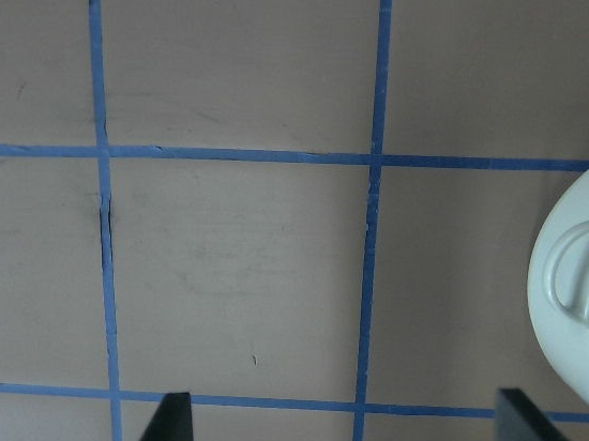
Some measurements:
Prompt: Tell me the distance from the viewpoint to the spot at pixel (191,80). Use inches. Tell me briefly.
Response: Depth: 16.7 inches.

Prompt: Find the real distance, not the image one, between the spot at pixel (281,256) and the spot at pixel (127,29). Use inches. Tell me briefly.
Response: Approximately 9.2 inches.

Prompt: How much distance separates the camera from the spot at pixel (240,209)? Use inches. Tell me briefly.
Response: Its depth is about 17.5 inches.

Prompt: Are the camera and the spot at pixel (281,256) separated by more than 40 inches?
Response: nope

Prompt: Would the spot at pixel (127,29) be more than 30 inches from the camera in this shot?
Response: nope

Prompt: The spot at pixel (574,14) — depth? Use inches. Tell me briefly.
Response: Looks like 15.5 inches.

